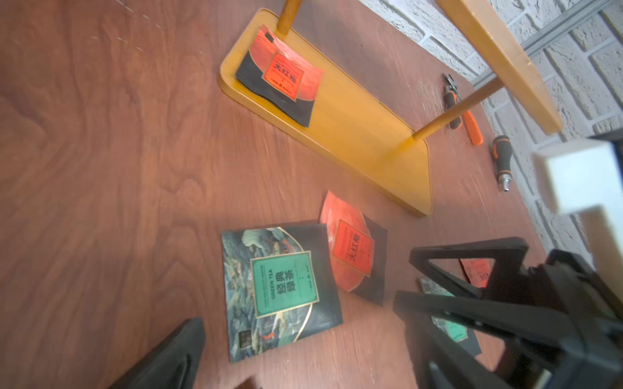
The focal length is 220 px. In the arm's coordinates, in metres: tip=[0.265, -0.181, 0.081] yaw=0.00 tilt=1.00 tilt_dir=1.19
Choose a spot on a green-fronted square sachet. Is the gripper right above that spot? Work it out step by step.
Green-fronted square sachet: at (284, 280)
Where the gripper would land: (255, 317)
Gap right in the image ≈ 0.020 m
Gap up in the image ≈ 0.024 m
Image right, in the arm's axes = (cos(yaw), sin(yaw)) = (cos(0.00), sin(0.00)) = (1.000, 0.000)
Image up, in the arm's axes = (-sin(yaw), cos(yaw)) = (0.000, 1.000)
Move = gap right × image right + gap up × image up = 0.020 × (1.000, 0.000) + 0.024 × (0.000, 1.000) = (0.020, 0.024) m
Target = tip + move = (0.265, -0.181) + (0.020, 0.024) = (0.285, -0.157) m
Length of the move = √(0.020² + 0.024²) = 0.031 m
Lined up (within 0.02 m)? 0.031 ≥ 0.02, so no
